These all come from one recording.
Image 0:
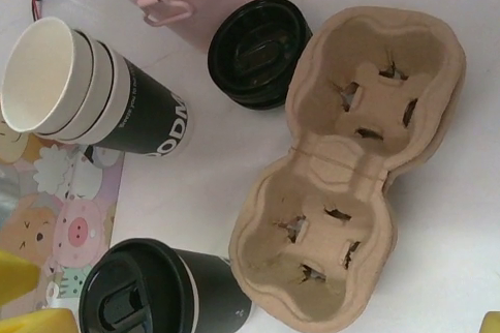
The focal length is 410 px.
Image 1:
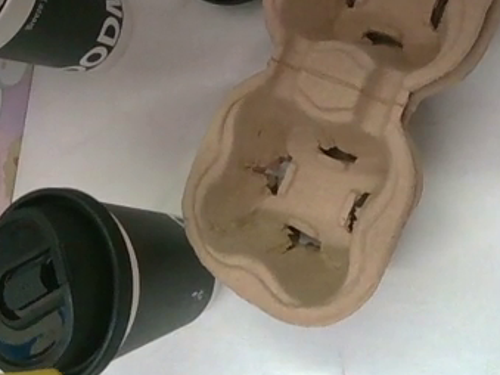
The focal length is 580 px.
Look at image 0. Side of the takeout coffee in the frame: left.
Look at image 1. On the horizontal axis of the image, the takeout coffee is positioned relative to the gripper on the left.
